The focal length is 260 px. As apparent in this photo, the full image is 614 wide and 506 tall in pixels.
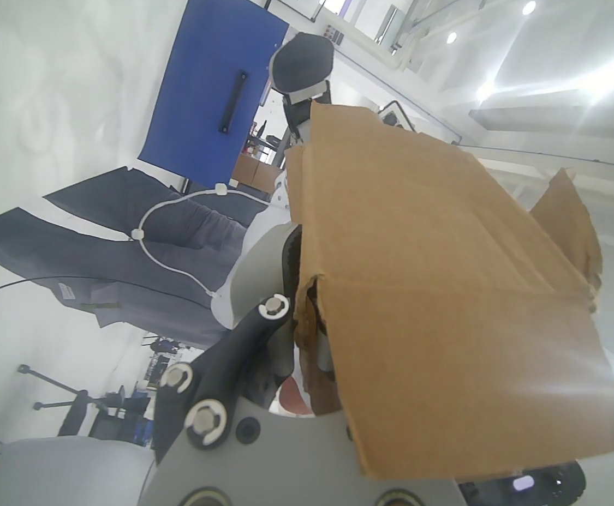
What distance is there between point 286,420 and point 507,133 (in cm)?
665.2

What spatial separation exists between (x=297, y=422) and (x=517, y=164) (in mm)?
6266

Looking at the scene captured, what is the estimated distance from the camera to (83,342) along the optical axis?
7.519 feet

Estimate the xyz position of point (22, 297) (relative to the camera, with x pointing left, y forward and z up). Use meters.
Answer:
(1.561, 1.328, -0.246)

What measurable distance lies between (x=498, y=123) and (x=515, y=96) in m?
0.651

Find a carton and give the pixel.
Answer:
[436,295]

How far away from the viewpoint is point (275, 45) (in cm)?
55.2

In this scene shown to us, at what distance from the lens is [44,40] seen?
0.621ft

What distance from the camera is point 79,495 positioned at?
0.259 meters

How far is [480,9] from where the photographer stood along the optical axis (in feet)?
13.620

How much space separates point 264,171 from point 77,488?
76.3 centimetres

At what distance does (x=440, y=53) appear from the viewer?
17.515 ft

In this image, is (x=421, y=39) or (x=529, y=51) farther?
(x=421, y=39)

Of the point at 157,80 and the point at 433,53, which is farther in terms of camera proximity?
the point at 433,53

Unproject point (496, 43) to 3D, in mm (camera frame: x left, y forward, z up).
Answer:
(-3353, 4249, 3699)

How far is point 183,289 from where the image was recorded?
68.9cm

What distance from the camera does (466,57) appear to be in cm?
486.4
